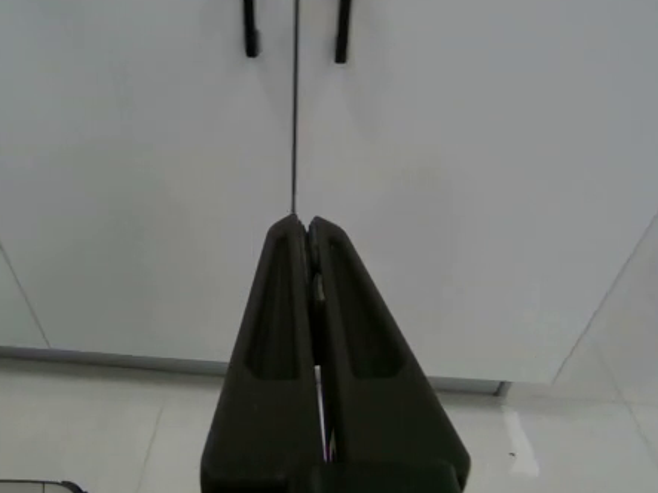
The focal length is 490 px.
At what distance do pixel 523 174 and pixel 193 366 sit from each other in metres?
0.60

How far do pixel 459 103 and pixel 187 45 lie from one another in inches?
10.40

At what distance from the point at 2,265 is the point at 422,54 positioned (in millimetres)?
592

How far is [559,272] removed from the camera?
62.7 cm

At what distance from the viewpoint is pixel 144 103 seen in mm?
474

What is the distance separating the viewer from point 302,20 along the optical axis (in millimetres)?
430

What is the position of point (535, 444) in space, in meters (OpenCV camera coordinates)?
(0.319, 0.311, 0.798)

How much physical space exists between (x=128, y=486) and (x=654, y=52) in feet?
2.68

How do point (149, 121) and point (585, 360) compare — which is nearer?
point (149, 121)

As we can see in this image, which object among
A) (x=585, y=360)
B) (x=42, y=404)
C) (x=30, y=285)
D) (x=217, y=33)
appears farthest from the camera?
(x=585, y=360)

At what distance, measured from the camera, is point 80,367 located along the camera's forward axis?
82.0cm

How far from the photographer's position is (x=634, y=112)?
0.49 m

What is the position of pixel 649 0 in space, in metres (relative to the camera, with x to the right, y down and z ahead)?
(0.262, -0.203, 0.432)

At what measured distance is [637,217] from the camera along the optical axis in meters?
0.57

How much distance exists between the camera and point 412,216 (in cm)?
56.7

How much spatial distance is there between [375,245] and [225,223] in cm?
18.2

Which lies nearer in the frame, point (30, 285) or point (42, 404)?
point (30, 285)

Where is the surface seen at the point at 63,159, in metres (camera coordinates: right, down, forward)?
(-0.299, -0.098, 0.514)

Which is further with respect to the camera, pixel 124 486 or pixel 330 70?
pixel 124 486

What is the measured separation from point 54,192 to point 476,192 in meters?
0.48

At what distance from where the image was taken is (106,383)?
802mm

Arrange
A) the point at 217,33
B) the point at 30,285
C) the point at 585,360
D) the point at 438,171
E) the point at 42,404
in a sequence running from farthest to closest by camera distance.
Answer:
the point at 585,360 > the point at 42,404 > the point at 30,285 > the point at 438,171 > the point at 217,33

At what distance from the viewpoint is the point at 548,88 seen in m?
0.48
